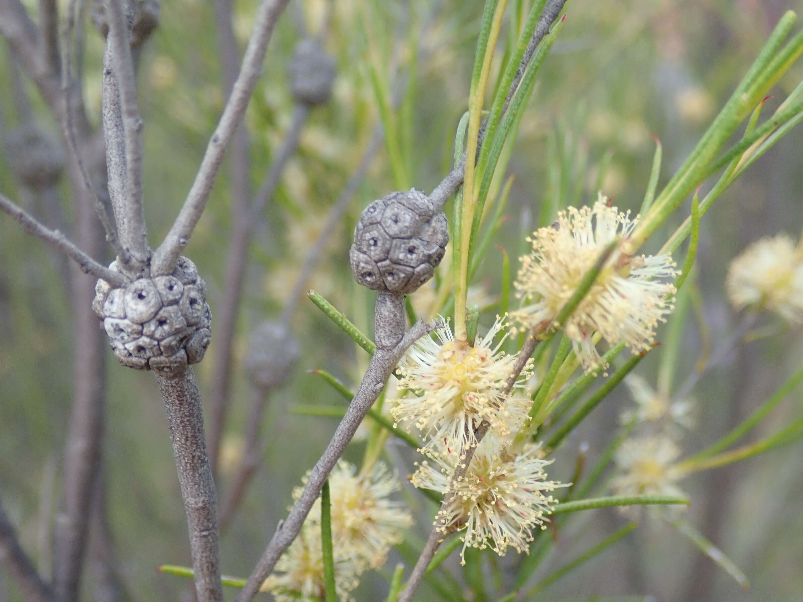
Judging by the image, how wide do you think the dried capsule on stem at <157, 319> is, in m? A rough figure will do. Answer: 0.01 m
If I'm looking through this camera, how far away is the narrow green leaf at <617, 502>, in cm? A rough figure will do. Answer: 9 cm
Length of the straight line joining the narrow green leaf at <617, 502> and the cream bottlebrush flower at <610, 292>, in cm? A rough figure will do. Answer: 2 cm
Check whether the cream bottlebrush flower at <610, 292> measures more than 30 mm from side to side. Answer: no
